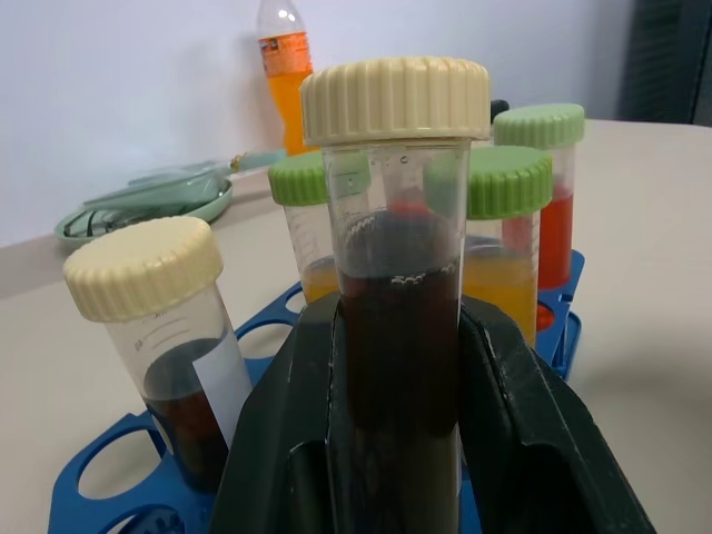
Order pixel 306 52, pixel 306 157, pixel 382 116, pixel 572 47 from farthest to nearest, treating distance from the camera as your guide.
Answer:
pixel 572 47, pixel 306 52, pixel 306 157, pixel 382 116

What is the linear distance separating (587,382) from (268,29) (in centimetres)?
53.3

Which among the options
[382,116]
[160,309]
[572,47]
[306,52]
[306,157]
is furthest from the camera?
[572,47]

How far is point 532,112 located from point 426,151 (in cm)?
13.1

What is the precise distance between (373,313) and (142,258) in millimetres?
63

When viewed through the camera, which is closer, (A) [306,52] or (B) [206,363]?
(B) [206,363]

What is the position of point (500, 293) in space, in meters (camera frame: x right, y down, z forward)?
(0.043, 0.008, 0.133)

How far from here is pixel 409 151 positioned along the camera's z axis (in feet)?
0.232

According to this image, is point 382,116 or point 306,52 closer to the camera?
point 382,116

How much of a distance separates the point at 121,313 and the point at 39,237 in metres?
0.561

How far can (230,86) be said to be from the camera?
1.992 feet

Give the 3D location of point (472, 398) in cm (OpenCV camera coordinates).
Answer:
(2.0, 2.2, 7.4)

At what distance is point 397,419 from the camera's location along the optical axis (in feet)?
0.261

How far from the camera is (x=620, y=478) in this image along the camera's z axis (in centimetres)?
5.4

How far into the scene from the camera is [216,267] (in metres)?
0.118

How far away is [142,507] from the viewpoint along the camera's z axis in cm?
13.4

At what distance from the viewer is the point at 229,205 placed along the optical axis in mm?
553

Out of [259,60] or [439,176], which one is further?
[259,60]

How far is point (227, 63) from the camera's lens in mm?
596

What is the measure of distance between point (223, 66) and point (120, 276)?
577mm

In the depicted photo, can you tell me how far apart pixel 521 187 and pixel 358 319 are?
0.065 metres

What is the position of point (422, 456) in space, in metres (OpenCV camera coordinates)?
(0.012, 0.035, 0.082)

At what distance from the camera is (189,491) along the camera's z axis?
5.26 inches
